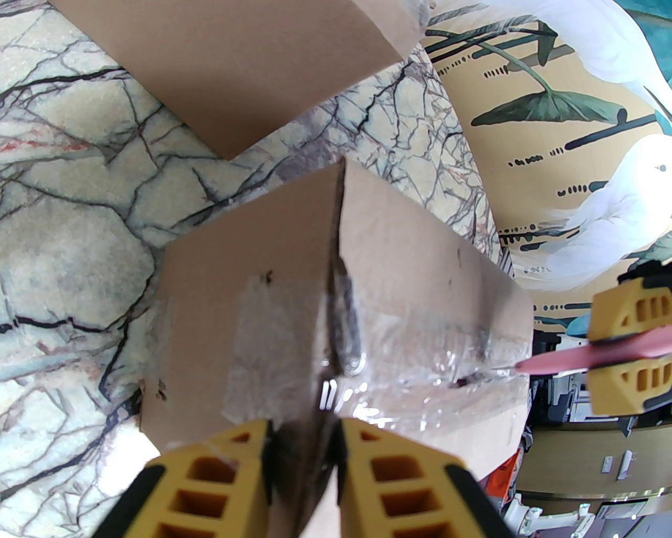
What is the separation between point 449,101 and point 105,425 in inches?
27.62

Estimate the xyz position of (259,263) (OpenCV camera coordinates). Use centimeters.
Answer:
(-1.5, 0.2, 11.7)

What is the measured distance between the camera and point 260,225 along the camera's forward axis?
4.82 inches

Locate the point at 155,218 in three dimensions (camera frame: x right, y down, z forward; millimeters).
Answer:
(-101, -26, 221)

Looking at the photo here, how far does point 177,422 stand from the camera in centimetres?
14.3

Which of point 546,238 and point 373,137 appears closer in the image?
point 373,137

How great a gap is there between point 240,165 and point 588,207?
0.69m

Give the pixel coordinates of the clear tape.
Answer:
(420, 341)

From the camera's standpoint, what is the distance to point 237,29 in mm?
151

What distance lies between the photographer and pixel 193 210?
0.24m

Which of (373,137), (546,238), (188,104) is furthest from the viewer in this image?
(546,238)

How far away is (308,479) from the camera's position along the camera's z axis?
7.7 cm

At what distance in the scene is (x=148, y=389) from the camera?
187 millimetres

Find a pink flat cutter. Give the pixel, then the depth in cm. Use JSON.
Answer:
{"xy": [557, 359], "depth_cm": 12.7}

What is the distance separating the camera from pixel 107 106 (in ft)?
0.65

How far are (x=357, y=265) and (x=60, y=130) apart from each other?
213 mm

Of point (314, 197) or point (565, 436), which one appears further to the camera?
point (565, 436)

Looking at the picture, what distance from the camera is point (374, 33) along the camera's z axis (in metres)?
0.13

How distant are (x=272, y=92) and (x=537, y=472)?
12.524 feet
